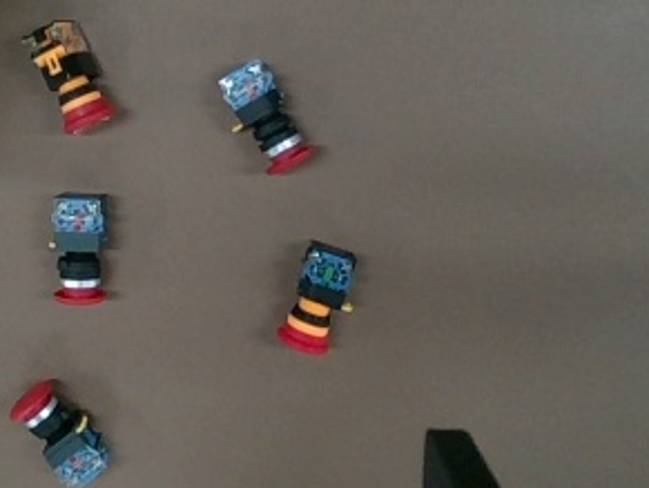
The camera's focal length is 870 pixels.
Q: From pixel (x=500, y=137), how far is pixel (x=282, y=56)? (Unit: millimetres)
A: 167 mm
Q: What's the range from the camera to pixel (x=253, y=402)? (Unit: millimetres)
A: 664 mm
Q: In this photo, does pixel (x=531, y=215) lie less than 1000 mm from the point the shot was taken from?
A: Yes
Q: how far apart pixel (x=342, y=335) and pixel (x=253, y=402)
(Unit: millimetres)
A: 84 mm
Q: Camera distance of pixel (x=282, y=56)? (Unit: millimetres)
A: 608 mm
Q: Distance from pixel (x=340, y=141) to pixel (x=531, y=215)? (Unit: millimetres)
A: 149 mm
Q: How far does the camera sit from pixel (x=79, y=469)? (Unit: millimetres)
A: 645 mm
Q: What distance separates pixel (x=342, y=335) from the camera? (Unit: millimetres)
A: 657 mm
